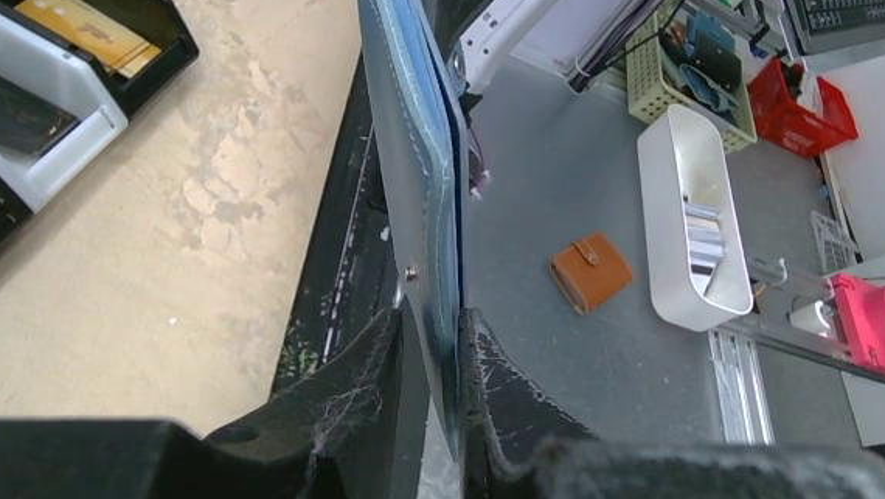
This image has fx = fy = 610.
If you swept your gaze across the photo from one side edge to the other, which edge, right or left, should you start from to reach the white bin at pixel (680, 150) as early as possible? right
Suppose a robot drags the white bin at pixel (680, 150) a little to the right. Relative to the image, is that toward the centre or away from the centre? away from the centre
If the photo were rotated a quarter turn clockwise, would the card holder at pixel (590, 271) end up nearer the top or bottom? bottom
